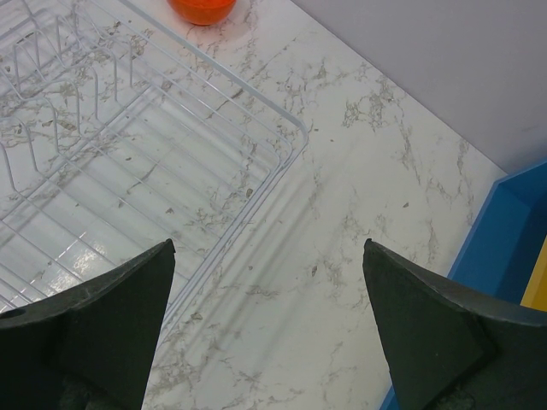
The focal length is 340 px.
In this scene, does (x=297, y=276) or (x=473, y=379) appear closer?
(x=473, y=379)

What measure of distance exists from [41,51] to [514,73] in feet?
2.042

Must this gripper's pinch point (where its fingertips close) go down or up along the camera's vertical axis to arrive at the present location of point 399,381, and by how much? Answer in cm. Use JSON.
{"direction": "down", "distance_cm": 3.8}

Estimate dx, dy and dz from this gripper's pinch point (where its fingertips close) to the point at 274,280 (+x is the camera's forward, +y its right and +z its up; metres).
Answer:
(0.255, 0.005, -0.070)

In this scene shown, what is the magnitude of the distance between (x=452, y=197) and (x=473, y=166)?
7.9cm

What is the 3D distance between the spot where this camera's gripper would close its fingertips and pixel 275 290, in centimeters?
26.5

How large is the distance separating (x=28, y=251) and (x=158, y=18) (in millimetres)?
365

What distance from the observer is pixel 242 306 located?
38.7 centimetres

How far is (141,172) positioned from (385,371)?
1.256 ft

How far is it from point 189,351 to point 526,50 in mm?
539

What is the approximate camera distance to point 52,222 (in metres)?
0.370

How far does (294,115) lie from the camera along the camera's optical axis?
0.486 m

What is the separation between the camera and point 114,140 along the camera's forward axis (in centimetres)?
41.6

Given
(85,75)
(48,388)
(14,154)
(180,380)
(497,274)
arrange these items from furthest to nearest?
(497,274) → (85,75) → (14,154) → (180,380) → (48,388)

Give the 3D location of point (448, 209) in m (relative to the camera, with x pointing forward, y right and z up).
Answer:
(0.495, 0.263, -0.006)

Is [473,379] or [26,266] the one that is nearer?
[473,379]

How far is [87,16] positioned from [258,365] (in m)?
0.514

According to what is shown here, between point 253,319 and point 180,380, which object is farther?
point 253,319

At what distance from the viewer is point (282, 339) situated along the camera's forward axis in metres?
0.385

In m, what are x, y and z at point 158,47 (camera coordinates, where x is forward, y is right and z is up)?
(0.469, -0.160, 0.224)

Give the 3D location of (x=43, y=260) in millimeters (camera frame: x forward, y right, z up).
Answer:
(356, -246, -58)

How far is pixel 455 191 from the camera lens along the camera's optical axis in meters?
0.509

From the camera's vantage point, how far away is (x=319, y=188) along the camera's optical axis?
458 mm

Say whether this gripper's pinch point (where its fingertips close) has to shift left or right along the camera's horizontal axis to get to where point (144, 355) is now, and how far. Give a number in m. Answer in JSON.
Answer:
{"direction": "left", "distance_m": 0.042}

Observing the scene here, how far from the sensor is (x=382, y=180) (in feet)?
1.592

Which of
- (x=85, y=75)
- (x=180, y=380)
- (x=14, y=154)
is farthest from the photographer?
(x=85, y=75)

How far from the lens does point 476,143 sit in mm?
544
